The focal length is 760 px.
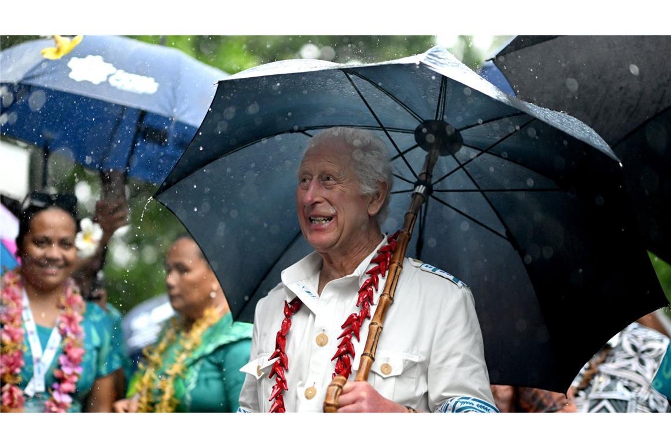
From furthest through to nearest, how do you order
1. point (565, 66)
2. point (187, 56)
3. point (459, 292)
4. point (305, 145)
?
1. point (187, 56)
2. point (565, 66)
3. point (305, 145)
4. point (459, 292)

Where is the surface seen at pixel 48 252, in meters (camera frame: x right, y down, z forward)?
(-1.67, 0.17, 4.41)

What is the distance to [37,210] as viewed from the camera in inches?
179

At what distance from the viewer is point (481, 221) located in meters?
2.94

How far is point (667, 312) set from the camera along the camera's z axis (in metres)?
4.45

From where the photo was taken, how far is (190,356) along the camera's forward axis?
4.15 metres

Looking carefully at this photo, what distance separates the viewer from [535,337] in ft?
9.52

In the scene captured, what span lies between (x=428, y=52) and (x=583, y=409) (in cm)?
225

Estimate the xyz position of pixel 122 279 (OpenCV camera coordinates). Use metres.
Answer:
(-1.56, 0.41, 5.57)

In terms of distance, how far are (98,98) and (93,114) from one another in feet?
1.01

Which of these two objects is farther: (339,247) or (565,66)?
(565,66)

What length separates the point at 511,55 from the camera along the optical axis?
394 centimetres

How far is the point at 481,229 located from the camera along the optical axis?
2951 millimetres

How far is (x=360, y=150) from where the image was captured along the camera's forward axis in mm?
2701

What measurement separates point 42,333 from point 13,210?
89 centimetres

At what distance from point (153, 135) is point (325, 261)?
216cm

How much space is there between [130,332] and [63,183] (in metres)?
1.04

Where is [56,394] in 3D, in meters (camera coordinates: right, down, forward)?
(-1.51, 0.92, 4.10)

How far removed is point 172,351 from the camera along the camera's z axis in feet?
14.0

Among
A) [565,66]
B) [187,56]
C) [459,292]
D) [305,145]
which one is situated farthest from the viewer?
[187,56]

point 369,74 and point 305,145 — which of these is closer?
point 369,74

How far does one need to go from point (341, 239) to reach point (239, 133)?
2.15ft

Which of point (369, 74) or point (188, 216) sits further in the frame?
point (188, 216)
